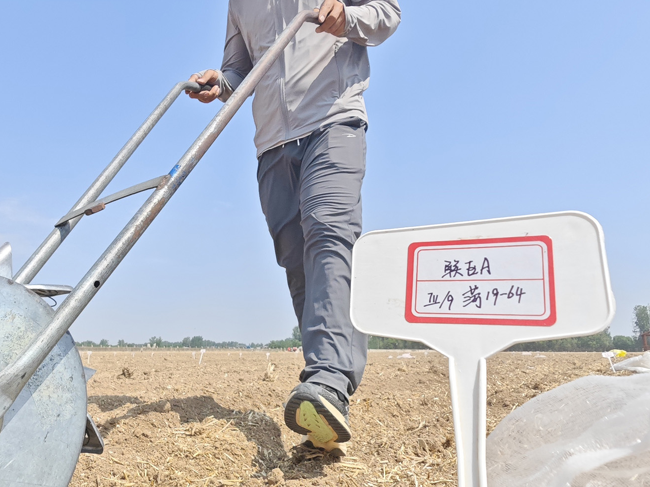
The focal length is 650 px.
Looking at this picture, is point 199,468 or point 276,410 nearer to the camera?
point 199,468

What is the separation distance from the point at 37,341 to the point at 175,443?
4.31 feet

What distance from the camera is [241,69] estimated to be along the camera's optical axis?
3.67 meters

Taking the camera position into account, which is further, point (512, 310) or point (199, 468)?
point (199, 468)

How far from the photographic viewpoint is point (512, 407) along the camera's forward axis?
12.3ft

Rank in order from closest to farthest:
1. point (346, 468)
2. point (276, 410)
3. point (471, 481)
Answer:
point (471, 481), point (346, 468), point (276, 410)

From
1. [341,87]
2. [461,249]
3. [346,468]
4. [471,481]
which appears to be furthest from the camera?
[341,87]

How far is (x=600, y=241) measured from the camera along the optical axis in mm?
952

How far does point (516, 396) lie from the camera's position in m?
3.92

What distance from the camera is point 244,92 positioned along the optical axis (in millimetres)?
2423

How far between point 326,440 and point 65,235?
4.27ft

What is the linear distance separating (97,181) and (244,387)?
2299mm

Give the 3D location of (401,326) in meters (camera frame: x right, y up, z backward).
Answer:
(0.11, -0.12, -1.02)

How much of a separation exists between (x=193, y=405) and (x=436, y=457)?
1.45 metres

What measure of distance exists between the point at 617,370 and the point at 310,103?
12.2 feet

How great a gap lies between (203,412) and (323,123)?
166 centimetres

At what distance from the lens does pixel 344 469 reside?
2544 millimetres

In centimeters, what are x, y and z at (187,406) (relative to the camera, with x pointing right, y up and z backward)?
(-79, -90, -353)

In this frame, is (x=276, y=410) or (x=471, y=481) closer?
(x=471, y=481)

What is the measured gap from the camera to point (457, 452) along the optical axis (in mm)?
832

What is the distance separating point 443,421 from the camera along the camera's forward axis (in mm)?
3325

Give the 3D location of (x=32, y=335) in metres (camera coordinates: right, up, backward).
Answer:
(-0.88, -0.27, -1.82)

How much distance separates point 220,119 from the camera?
235cm
